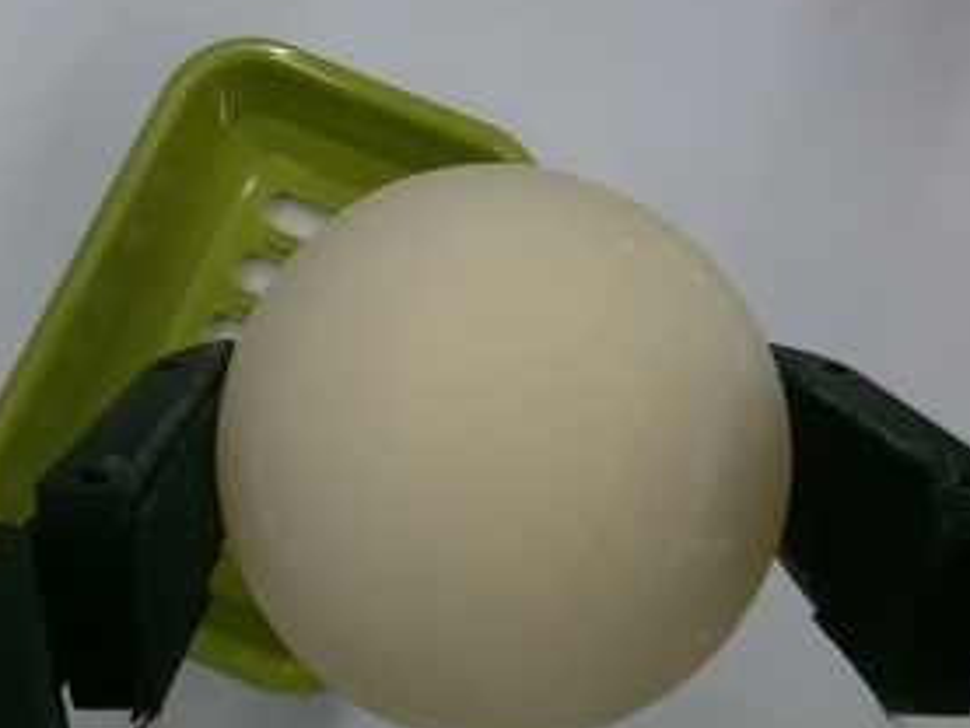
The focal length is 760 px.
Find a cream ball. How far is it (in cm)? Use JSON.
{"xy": [502, 425], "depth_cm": 7.6}
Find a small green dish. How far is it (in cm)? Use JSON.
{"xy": [278, 131], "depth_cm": 19.4}
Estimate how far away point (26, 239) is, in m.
0.202
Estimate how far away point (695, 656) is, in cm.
7.8
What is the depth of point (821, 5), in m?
0.229
